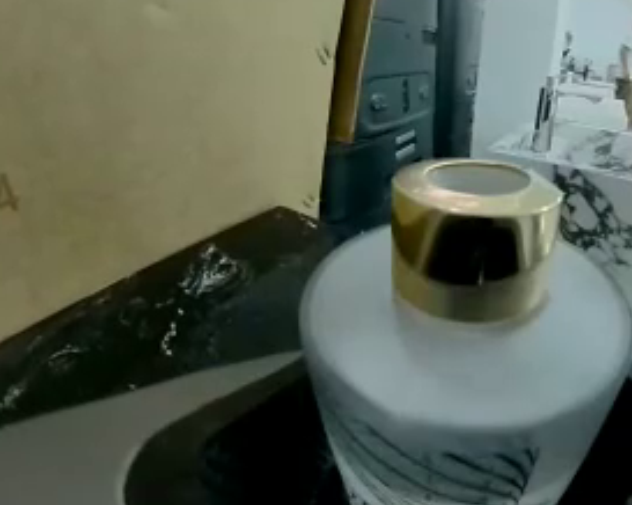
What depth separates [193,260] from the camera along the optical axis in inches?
9.32

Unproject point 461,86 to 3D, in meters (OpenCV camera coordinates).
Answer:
(0.555, -0.671, 1.223)

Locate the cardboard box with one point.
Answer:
(28, 56)

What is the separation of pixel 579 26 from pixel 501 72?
523.0 centimetres

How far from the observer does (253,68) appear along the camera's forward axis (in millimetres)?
216

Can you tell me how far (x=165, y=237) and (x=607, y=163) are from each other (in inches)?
38.65

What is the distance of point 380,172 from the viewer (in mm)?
865

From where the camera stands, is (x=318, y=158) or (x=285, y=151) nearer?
(x=285, y=151)

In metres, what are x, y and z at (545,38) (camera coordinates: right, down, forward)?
(0.643, -0.642, 0.755)

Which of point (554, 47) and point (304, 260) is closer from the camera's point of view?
point (304, 260)

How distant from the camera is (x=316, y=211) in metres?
0.342

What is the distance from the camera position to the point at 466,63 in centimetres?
118.7

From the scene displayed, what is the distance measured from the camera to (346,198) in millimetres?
862

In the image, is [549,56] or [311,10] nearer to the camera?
[311,10]

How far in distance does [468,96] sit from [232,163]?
53.05 inches

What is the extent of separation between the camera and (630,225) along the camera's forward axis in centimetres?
41.0

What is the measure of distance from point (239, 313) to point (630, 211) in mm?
572

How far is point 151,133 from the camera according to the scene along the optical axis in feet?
0.636
